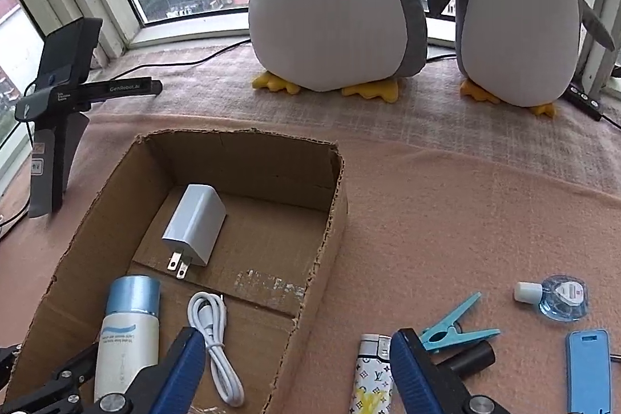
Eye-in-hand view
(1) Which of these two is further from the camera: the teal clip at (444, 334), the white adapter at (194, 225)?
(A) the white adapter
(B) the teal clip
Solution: A
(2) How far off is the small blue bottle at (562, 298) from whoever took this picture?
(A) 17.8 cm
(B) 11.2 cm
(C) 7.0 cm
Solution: A
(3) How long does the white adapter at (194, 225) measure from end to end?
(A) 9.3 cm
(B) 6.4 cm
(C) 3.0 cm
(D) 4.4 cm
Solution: B
